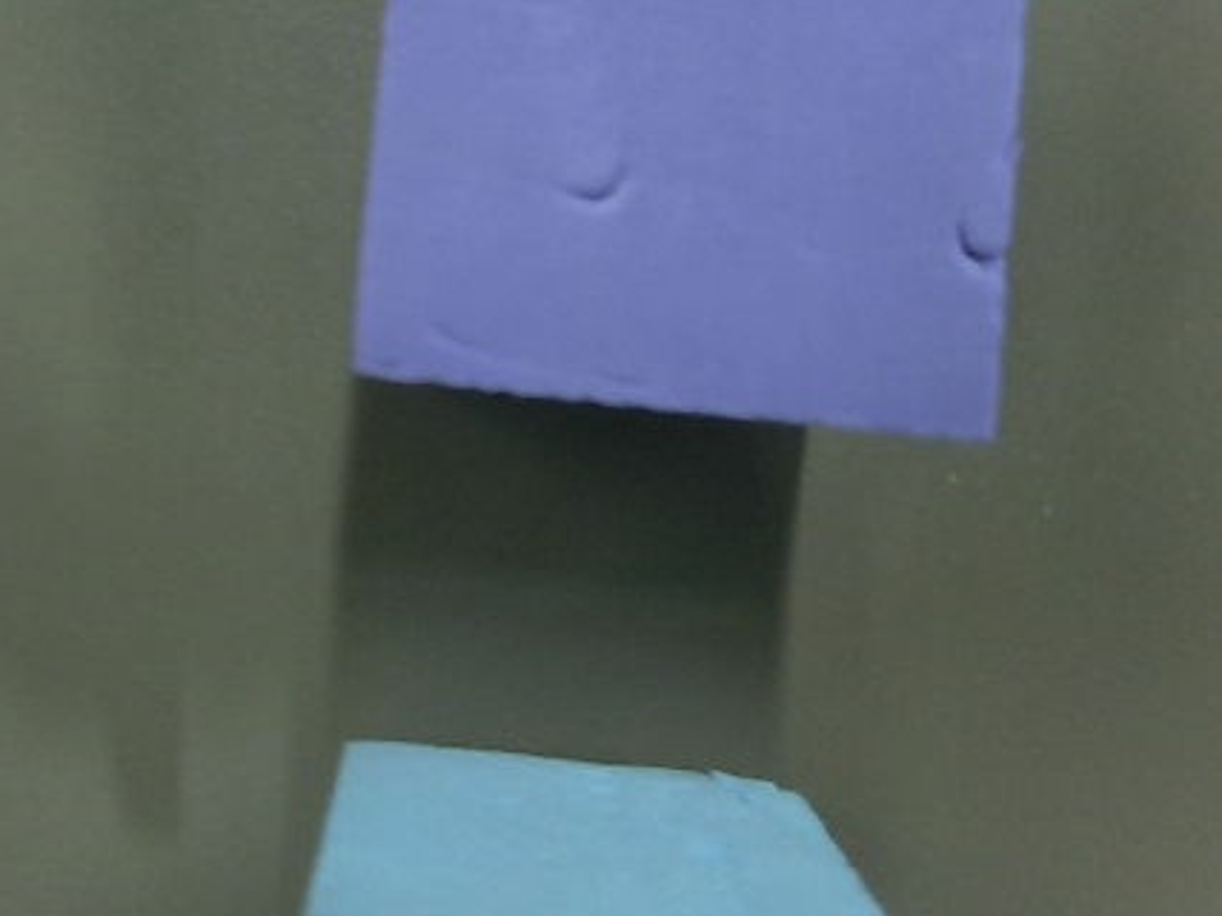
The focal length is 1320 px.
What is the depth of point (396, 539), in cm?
18.4
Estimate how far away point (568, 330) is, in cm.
12.5
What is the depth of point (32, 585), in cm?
18.4
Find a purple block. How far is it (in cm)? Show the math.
Position in the image: (699, 138)
Edge pixels: (383, 63), (1018, 126)
Apparent size = √((1018 - 383)² + (126 - 63)²) = 638 px
Real size ≈ 6.1 cm
Distance from the camera = focal length · real size / apparent size = 1320 · 6.1 / 638 = 12.6 cm
